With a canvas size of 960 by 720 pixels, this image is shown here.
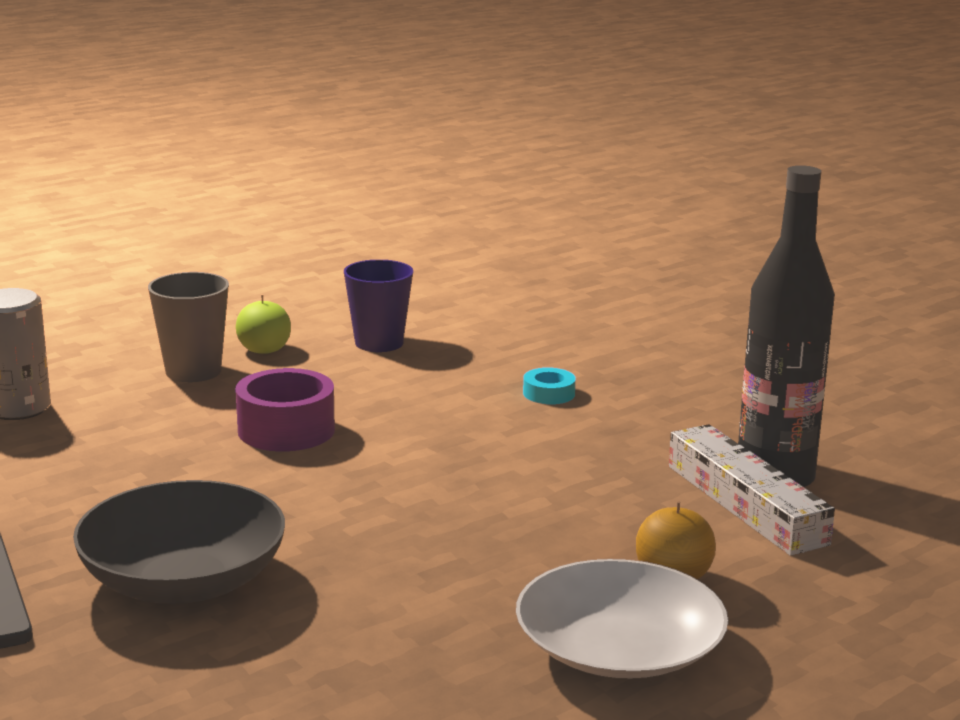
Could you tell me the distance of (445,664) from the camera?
123.0 centimetres

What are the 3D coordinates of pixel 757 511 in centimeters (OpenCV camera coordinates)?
(24.7, 13.5, 142.8)

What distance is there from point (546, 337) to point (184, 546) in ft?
2.02

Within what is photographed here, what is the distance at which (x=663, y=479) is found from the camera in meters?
1.53

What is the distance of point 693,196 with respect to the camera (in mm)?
2408

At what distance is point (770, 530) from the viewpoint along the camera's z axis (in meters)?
1.41

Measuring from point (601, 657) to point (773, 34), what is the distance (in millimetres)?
2617

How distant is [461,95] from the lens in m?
3.00

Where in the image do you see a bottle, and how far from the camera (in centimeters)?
[789, 340], 145.4 centimeters

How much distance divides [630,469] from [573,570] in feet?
0.83

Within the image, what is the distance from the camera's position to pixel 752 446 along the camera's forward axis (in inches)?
59.42

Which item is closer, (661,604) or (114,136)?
(661,604)

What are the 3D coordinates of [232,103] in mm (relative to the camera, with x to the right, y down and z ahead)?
(-450, -466, 2912)

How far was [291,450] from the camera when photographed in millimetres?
1573

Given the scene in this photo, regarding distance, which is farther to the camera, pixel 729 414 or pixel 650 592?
pixel 729 414

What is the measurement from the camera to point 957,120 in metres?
2.88

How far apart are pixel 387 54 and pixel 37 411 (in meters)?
1.85

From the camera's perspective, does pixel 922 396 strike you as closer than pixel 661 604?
No
